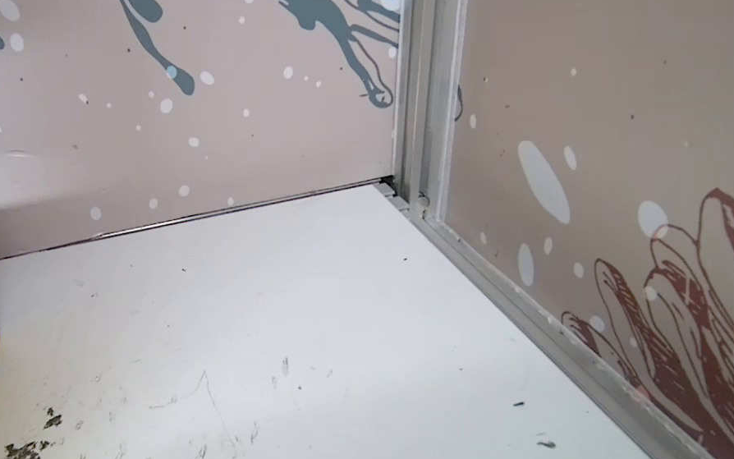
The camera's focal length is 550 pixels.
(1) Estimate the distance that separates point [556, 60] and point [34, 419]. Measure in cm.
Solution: Approximately 36.4 centimetres.
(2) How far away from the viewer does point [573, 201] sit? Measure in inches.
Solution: I'd say 15.3 inches.
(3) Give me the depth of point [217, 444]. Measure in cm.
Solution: 25.4 centimetres, roughly.
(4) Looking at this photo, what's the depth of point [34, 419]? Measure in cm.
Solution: That's 25.9 centimetres.
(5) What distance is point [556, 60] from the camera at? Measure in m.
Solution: Its depth is about 0.385 metres.
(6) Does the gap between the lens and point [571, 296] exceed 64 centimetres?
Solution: no
